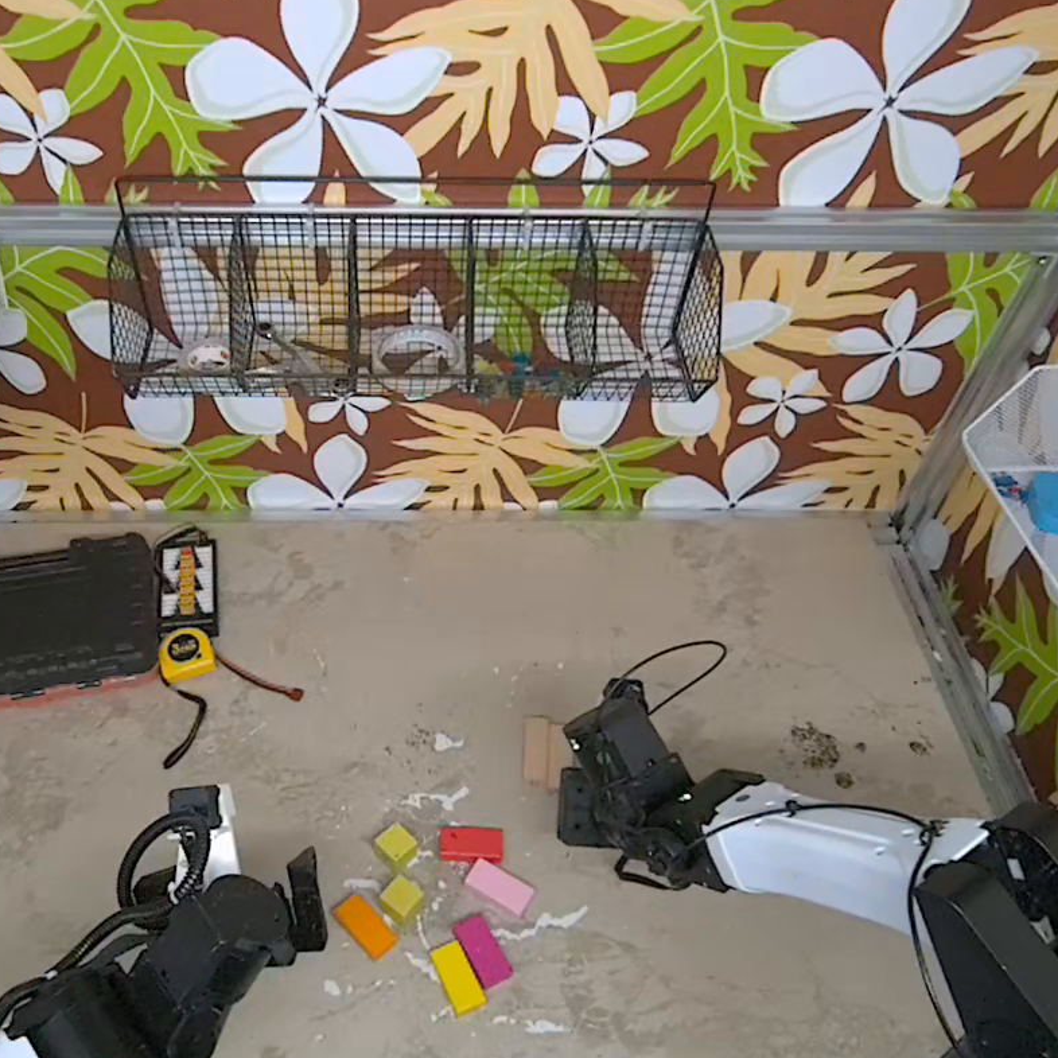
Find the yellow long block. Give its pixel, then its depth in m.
(459, 979), 0.867 m
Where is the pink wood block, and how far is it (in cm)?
(486, 878), 92.1 cm
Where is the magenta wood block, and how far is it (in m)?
(491, 963), 0.879 m
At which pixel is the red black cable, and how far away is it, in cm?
(291, 691), 106.6 cm
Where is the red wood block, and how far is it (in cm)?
(452, 844), 94.5 cm
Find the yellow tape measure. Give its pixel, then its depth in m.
(187, 653), 1.067 m
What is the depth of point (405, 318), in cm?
102.3
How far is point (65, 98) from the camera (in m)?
0.871
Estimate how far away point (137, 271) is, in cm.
96.3
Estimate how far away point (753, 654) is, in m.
1.102
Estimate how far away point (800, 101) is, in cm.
87.1
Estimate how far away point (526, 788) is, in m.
0.988
